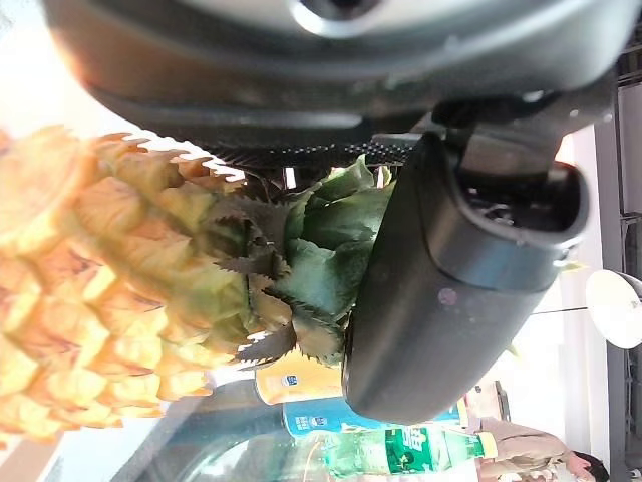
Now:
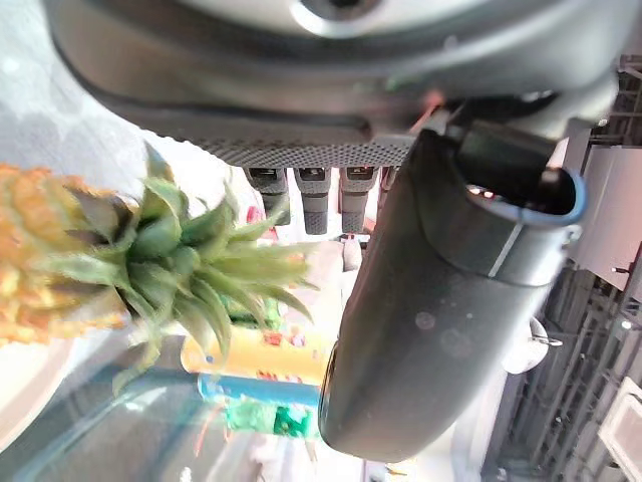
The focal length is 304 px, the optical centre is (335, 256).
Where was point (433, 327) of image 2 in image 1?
on the gripper
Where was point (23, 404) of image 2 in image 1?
out of view
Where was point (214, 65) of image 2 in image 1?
on the gripper
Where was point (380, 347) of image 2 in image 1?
on the gripper
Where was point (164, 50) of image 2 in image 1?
on the gripper
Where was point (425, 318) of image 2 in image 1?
on the gripper
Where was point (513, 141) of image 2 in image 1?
on the gripper
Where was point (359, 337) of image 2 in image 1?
on the gripper
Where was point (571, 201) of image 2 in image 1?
on the gripper
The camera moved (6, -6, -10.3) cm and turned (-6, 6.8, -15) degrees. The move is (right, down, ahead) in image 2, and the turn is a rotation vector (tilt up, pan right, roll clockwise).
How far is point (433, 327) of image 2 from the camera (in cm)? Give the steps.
Match in image 1: it moves with the camera, so can't triangulate
Depth by eye ≈ 6.1 cm
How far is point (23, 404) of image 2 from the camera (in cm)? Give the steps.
Match in image 1: out of view, so can't triangulate
Depth by eye ≈ 20.2 cm
